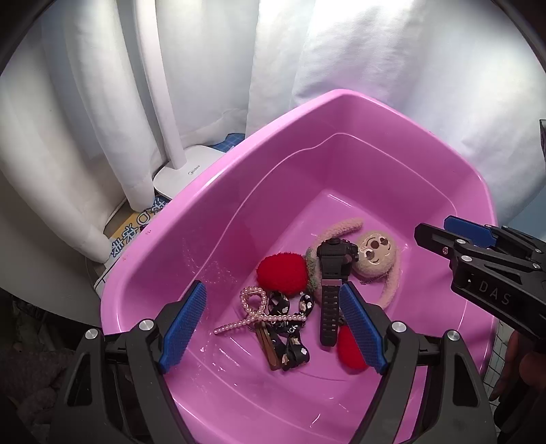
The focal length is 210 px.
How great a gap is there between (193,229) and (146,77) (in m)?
0.253

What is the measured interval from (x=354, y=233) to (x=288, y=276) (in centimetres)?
13.8

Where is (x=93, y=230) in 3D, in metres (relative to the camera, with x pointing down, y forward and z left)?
(0.003, 0.237, 0.282)

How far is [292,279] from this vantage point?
0.248 m

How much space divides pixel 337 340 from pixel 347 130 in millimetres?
282

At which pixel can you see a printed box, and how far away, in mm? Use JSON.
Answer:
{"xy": [133, 232], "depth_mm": 306}

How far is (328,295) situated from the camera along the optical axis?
226 millimetres

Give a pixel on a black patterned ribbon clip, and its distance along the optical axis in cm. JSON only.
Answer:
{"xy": [289, 327], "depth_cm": 23.2}

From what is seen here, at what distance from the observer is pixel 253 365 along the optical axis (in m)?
0.219

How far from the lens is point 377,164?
271mm

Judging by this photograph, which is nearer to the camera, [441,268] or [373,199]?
[441,268]

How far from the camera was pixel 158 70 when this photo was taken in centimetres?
19.5

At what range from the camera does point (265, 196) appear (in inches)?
7.73

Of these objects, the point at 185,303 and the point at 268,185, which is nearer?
the point at 185,303

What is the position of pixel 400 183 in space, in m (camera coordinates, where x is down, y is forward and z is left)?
(-0.067, 0.266, -0.190)

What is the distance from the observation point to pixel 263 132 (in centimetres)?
15.1

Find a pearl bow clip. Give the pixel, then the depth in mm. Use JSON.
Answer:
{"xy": [254, 309], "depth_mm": 241}

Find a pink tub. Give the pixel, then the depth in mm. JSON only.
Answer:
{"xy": [211, 190], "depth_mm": 125}

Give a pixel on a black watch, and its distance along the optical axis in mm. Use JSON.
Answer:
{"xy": [332, 273], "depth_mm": 225}

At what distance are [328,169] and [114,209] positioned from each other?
1.320 ft

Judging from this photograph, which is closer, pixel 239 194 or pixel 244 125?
pixel 239 194

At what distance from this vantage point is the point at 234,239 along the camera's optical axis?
0.185 m
